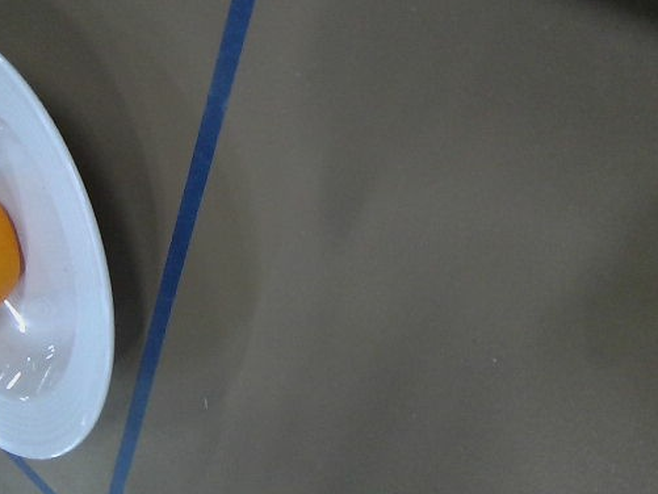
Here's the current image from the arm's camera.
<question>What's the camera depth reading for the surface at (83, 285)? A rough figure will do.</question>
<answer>253 millimetres.</answer>
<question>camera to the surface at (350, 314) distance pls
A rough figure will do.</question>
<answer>227 millimetres.</answer>
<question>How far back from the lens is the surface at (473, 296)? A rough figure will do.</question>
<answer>200 millimetres.</answer>
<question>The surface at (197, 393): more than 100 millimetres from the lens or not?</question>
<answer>Yes.</answer>
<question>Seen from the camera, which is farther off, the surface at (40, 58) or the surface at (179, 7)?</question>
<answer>The surface at (40, 58).</answer>
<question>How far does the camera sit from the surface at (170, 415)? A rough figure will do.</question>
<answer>301 millimetres.</answer>
